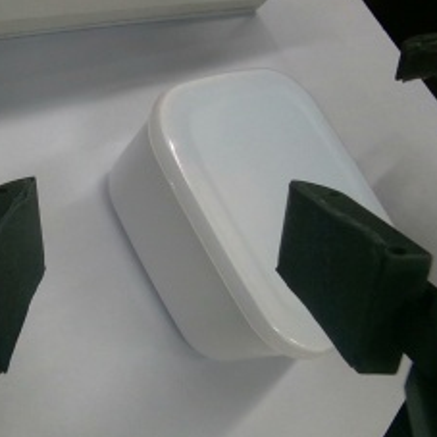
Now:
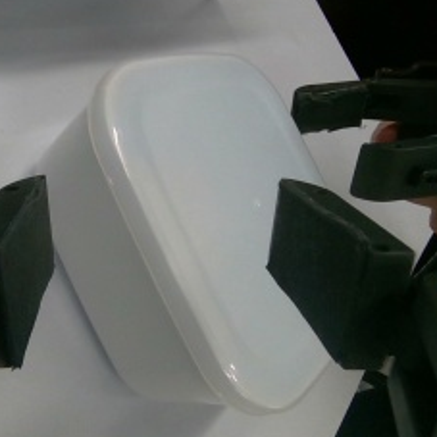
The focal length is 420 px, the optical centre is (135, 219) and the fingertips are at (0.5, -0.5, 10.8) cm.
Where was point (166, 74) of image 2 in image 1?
[209, 91]
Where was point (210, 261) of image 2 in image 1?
[256, 242]
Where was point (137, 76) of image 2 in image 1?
[187, 94]
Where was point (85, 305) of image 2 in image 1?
[156, 286]
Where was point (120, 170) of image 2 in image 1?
[179, 175]
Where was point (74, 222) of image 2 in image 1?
[143, 217]
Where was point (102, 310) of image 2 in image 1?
[171, 288]
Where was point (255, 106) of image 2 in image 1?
[292, 112]
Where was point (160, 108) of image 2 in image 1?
[206, 120]
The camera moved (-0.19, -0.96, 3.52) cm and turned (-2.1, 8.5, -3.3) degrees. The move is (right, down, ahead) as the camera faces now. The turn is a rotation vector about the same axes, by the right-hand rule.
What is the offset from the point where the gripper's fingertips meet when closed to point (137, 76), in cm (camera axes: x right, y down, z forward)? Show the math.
Same point in image 1: (187, 94)
Lens distortion: small
With the camera's turn undone = (187, 94) rotated by (2.1, -8.5, 3.3) degrees = (132, 80)
Disparity in x = 132 − 137 = -5 px, too small to triangulate
Depth by eye ≈ 13.6 cm
Right of the camera = (x − centre x) × depth ÷ focal length = (137 − 135) × 13.6 ÷ 420 = 0.1 cm
Down from the camera = (y − centre y) × depth ÷ focal length = (76 − 219) × 13.6 ÷ 420 = -4.6 cm
Offset = (right, down, depth) − fingertips = (0.1, -4.6, 13.6) − (0.5, -0.5, 10.8) = (-0.4, -4.1, 2.8) cm
Between the fingers? no
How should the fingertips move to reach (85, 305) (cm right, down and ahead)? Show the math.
Same point in image 1: (156, 286)
Lens distortion: small
With the camera's turn undone = (156, 286) rotated by (2.1, -8.5, 3.3) degrees = (90, 270)
Disparity in y = 270 − 305 = -35 px
Pixels from centre = 270 − 219 = 51 px
Depth = (focal length × move down − pixels from centre × move ahead) ÷ disparity = (420 × (-0.96) − 51 × 3.52) ÷ (-35) = (-403.2 − 179.52) ÷ (-35) = -582.72 ÷ (-35) = 16.6 cm
Right of the camera = (x − centre x) × depth ÷ focal length = (85 − 135) × 16.6 ÷ 420 = -2.0 cm
Down from the camera = (y − centre y) × depth ÷ focal length = (305 − 219) × 16.6 ÷ 420 = 3.4 cm
Offset = (right, down, depth) − fingertips = (-2.0, 3.4, 16.6) − (0.5, -0.5, 10.8) = (-2.5, 3.9, 5.8) cm
Between the fingers? no
